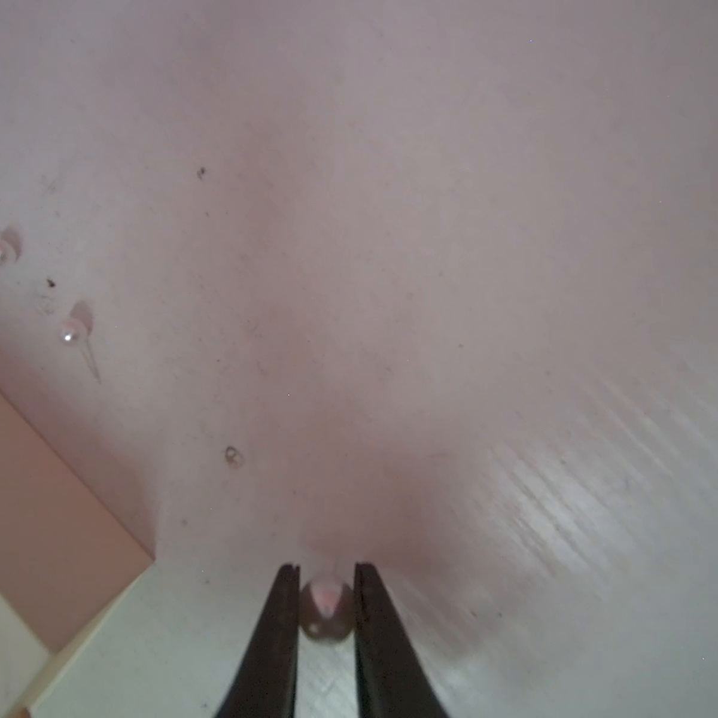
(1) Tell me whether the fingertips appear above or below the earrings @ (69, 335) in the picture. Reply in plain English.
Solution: The fingertips appear below the earrings @ (69, 335) in the picture.
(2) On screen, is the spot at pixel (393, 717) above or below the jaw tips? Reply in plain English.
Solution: The spot at pixel (393, 717) appears below the jaw tips in the image.
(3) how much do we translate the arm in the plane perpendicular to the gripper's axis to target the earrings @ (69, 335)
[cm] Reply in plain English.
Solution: Approximately 7.5 centimeters to the left and 4.2 centimeters up.
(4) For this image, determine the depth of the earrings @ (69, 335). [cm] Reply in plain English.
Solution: The earrings @ (69, 335) sit about 11.5 centimeters away.
